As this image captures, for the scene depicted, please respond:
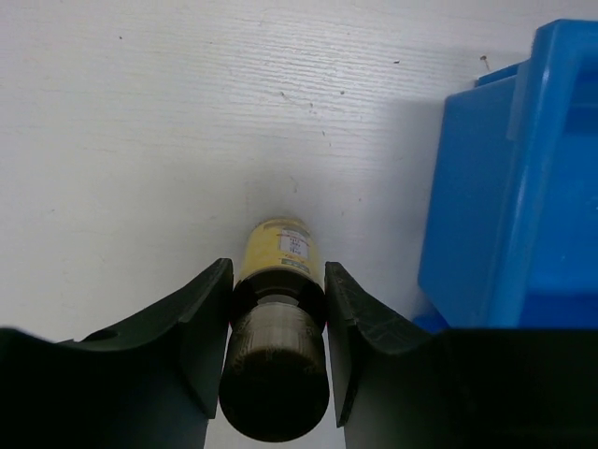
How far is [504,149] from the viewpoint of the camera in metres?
0.149

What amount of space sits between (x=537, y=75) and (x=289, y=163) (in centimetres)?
14.3

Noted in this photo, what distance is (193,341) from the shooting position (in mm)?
87

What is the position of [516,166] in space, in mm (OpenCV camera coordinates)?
(81, -22, 132)

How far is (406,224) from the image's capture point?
24.8 centimetres

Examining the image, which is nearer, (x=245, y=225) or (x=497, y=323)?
(x=497, y=323)

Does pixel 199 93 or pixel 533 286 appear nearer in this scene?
pixel 199 93

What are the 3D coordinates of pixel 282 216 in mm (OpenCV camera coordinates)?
(-6, -8, 247)

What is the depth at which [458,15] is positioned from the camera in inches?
8.51

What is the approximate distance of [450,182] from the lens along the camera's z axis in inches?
8.17

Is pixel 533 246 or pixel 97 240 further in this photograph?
pixel 97 240

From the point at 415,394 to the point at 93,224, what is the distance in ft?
0.839

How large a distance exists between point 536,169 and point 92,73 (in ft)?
0.796

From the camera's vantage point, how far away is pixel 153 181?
24.1cm

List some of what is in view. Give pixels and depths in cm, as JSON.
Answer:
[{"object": "slim amber bottle", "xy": [277, 245], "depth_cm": 15.7}, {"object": "dark cap", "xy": [274, 379], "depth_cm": 10.0}, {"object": "blue bin", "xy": [510, 187], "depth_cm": 13.5}]

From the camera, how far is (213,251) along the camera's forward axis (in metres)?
0.252

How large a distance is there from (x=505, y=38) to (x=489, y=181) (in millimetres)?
118

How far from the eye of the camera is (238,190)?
0.242 metres
